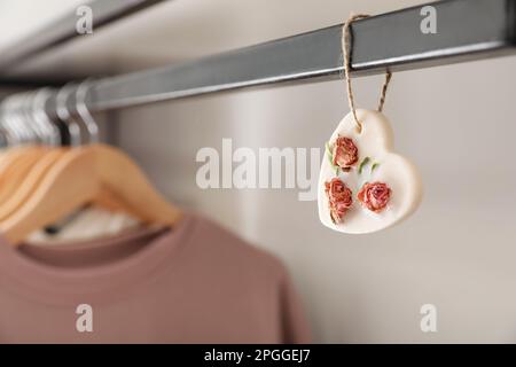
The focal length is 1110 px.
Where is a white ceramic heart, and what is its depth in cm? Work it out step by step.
Position in the image: (370, 172)
Edges: (368, 110), (372, 231)
Apparent size = sqrt((372 - 368)^2 + (231 - 110)^2) = 121 px
Real size: about 6.8 cm
Distance from the camera = focal length * real size / apparent size = 1110 * 6.8 / 121 = 62.4 cm
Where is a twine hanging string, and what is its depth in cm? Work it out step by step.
Position in the image: (349, 67)
Edges: (348, 18), (361, 130)
Apparent size = sqrt((361 - 348)^2 + (130 - 18)^2) = 113 px
Real size: about 6.3 cm
Distance from the camera = focal length * real size / apparent size = 1110 * 6.3 / 113 = 61.9 cm
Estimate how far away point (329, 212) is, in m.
0.646
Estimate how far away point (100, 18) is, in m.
0.882
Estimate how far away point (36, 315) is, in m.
0.898
